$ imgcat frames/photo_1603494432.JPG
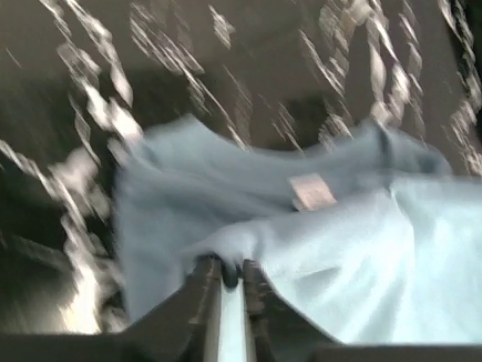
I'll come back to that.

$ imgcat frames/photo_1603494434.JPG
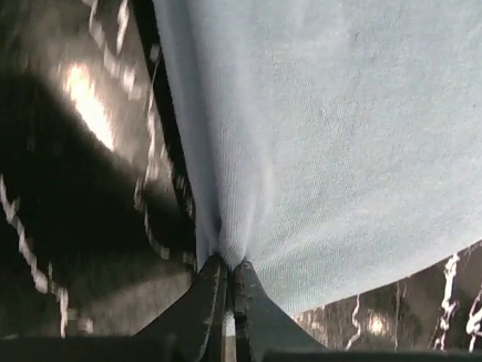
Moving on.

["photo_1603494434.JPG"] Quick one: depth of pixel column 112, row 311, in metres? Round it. Somewhere near 0.14 metres.
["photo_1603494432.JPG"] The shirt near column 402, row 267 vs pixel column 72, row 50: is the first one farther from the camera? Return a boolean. true
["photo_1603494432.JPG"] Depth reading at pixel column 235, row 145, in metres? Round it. I'd say 0.25 metres.
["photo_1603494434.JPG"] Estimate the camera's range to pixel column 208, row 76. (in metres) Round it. Maybe 0.13 metres.
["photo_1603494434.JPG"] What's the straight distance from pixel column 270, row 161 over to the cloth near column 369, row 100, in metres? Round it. Around 0.05 metres.
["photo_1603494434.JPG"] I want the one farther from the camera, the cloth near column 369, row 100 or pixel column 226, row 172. The cloth near column 369, row 100 is the more distant one.
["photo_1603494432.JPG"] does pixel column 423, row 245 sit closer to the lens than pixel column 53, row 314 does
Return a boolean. false
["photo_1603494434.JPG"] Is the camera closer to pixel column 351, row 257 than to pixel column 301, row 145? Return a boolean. false
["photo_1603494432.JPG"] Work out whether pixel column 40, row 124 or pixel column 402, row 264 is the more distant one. It's pixel column 402, row 264.
